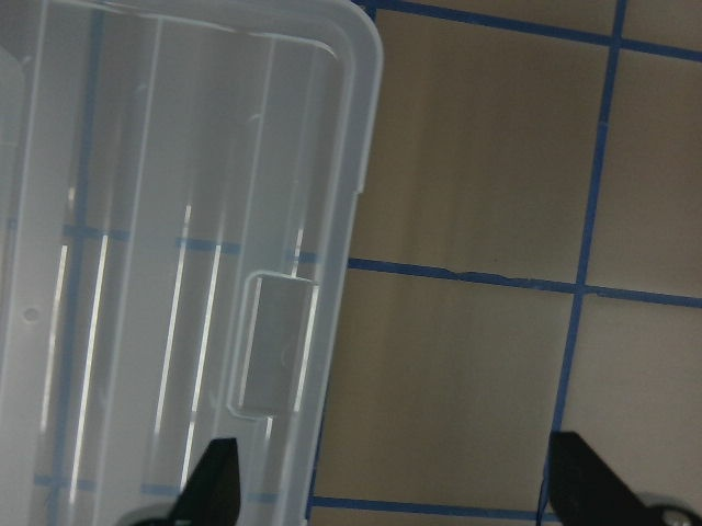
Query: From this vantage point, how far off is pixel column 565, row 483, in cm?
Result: Around 13.5 cm
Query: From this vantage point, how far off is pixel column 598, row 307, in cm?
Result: Around 50.4 cm
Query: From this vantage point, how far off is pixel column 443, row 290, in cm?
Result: Around 49.0 cm
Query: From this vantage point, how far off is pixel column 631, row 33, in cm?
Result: Around 47.9 cm
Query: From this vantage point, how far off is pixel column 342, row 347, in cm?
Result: Around 48.8 cm
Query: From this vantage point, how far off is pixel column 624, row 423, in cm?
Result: Around 51.8 cm
